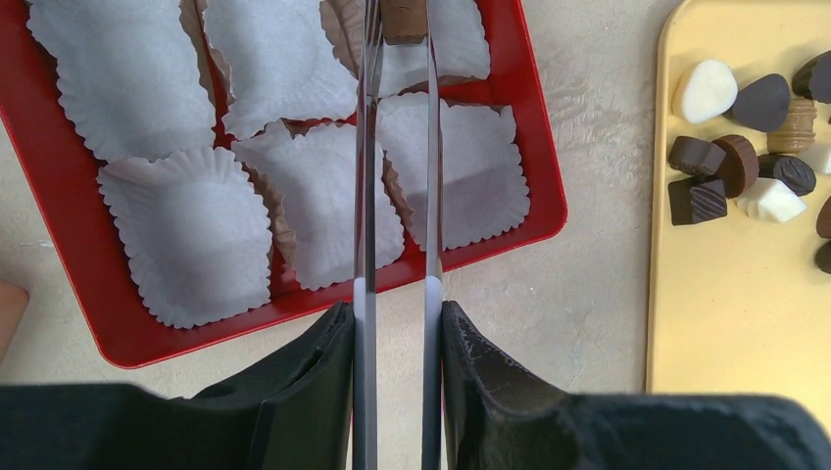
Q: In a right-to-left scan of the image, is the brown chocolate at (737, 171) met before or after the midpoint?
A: before
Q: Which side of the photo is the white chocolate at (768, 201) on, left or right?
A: right
